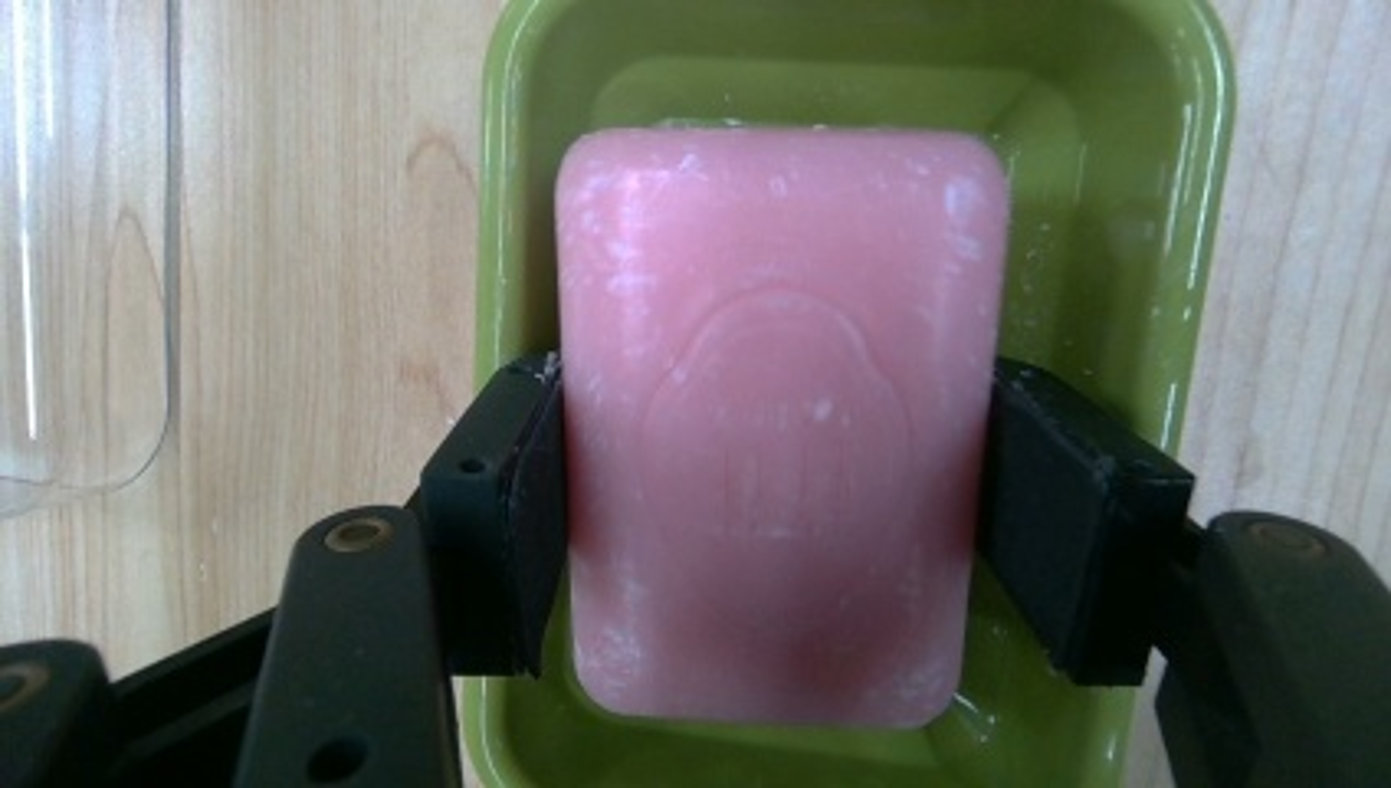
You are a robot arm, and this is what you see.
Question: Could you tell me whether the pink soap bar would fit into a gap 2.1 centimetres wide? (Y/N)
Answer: N

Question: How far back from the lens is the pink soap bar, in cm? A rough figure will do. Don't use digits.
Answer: eight centimetres

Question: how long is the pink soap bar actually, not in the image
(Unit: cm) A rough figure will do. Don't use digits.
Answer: seven centimetres

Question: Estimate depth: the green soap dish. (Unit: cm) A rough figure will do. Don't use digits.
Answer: nine centimetres

